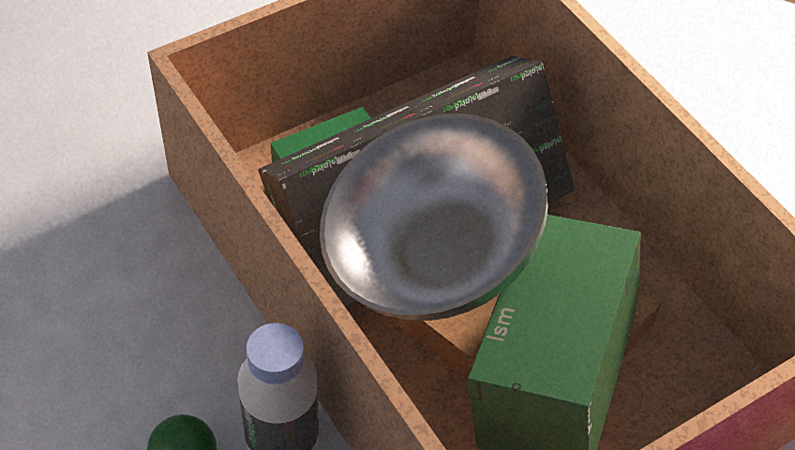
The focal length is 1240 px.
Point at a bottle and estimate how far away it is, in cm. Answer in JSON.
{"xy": [278, 392], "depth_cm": 66.0}
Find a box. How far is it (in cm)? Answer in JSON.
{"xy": [557, 340], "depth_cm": 66.4}
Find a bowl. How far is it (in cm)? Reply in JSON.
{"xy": [434, 217], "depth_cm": 74.1}
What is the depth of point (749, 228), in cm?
73.1
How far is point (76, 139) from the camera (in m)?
0.876
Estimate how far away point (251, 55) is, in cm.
80.6
